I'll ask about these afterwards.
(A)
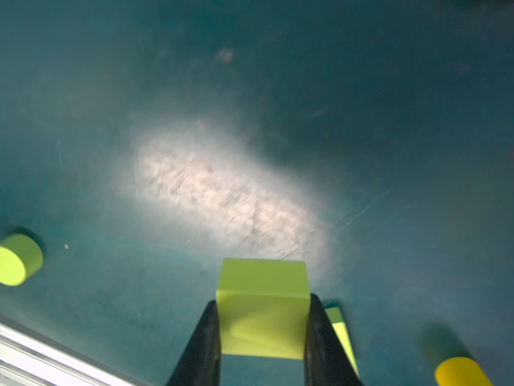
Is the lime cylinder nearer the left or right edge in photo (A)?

left

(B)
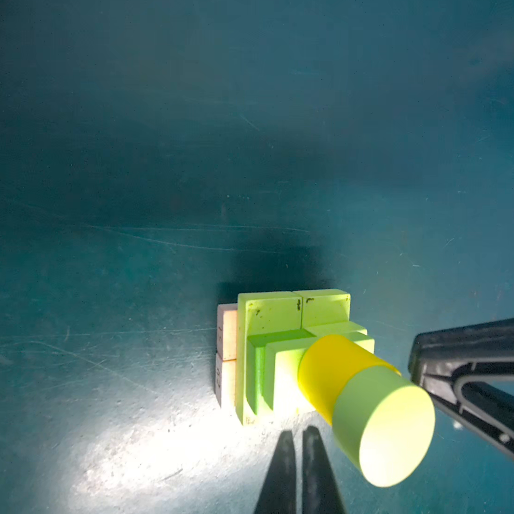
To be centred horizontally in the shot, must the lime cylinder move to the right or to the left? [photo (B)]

left

